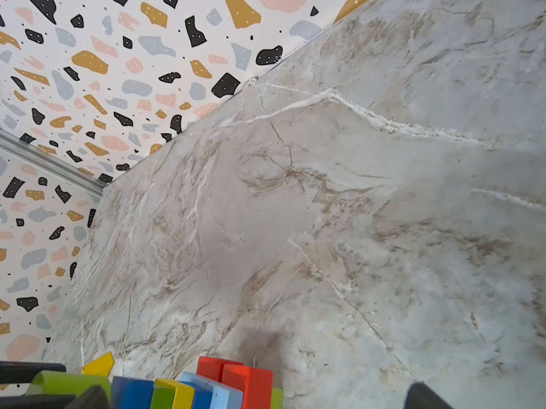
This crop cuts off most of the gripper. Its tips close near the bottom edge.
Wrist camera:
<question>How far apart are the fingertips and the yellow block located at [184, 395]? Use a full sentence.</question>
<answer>The Euclidean distance from the gripper fingertips to the yellow block located at [184, 395] is 13.5 centimetres.</answer>
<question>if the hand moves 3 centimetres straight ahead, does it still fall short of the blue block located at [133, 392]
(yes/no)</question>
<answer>yes</answer>
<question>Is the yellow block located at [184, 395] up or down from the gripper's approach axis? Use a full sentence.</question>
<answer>In the end effector's frame, pointing straight at the yellow block located at [184, 395] requires the gripper to move down.</answer>
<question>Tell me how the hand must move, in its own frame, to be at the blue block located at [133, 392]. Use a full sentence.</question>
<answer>The TCP reaches the blue block located at [133, 392] after a tool-frame translation of 7.4 centimetres left, 8.0 centimetres down and 6.2 centimetres forward.</answer>
